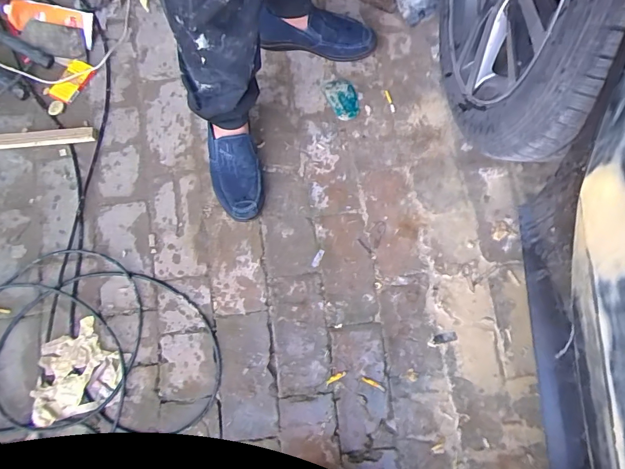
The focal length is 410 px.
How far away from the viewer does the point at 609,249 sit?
0.39m

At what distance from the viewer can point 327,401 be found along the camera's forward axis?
77.0cm

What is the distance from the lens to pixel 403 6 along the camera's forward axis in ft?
3.15

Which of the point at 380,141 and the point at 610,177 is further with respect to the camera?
the point at 380,141

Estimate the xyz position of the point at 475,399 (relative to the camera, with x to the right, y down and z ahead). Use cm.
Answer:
(31.1, 31.5, 77.5)

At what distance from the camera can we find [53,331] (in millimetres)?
758

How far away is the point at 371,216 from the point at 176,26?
49.5cm

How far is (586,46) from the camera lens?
0.47 meters

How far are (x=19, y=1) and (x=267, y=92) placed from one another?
22.73 inches

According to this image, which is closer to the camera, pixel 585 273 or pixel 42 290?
pixel 585 273

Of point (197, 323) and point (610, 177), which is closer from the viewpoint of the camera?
point (610, 177)

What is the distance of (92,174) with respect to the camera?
2.773 ft

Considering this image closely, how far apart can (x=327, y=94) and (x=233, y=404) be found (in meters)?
0.68

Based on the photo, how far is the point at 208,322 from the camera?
79.6 centimetres

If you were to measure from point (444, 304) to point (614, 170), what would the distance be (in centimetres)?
48.7

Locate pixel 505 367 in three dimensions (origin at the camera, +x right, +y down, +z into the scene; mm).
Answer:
(372, 257, 783)

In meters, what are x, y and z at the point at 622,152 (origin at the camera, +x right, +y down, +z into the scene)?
(0.276, -0.073, 0.362)

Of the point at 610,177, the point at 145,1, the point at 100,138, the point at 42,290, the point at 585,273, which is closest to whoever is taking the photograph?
the point at 610,177

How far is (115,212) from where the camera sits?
0.83 metres

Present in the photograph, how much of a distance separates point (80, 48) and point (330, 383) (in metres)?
0.90

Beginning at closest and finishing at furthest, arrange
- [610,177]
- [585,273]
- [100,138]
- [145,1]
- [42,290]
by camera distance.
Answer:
1. [610,177]
2. [585,273]
3. [42,290]
4. [100,138]
5. [145,1]

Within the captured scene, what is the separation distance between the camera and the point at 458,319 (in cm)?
80.5

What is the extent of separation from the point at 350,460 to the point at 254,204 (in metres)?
0.51
